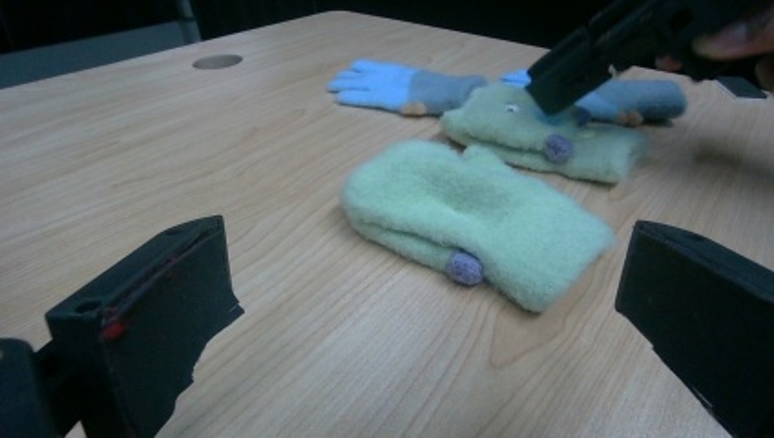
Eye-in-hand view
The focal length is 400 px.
1. how long is the thing, the plain mitten @ column 475, row 219
(A) 0.106 metres
(B) 0.068 metres
A
2. What's the camera depth reading for the plain mitten @ column 475, row 219?
(A) 0.094 metres
(B) 0.175 metres
B
